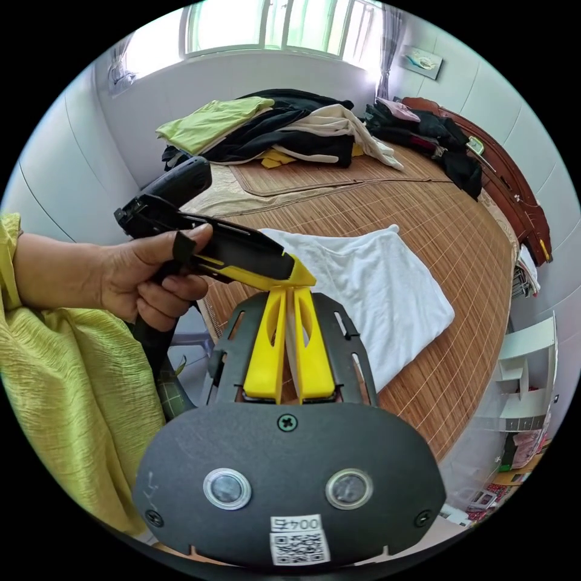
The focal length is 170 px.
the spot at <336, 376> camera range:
6 centimeters
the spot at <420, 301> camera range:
32 centimeters
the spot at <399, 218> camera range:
43 centimeters
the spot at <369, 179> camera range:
49 centimeters
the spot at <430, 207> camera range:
49 centimeters
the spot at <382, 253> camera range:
33 centimeters
